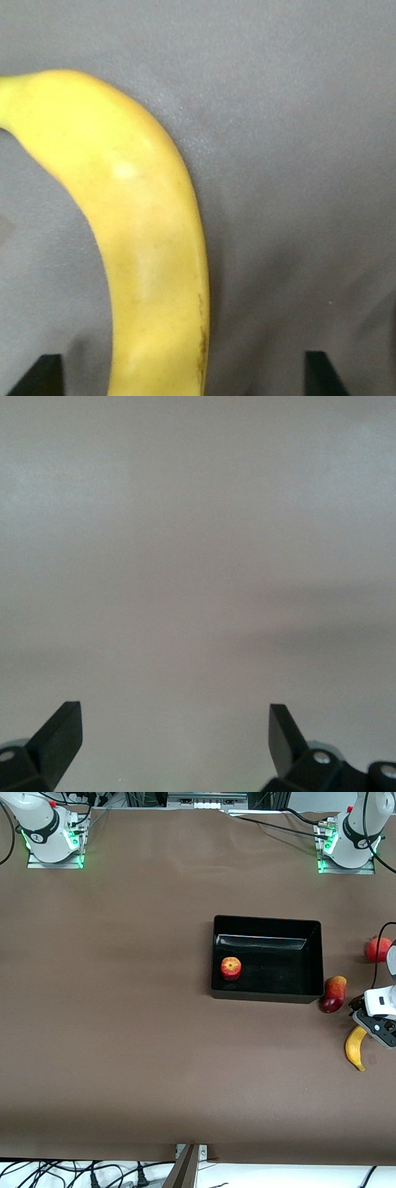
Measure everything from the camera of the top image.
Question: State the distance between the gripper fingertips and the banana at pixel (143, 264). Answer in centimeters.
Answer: About 6.0 centimeters

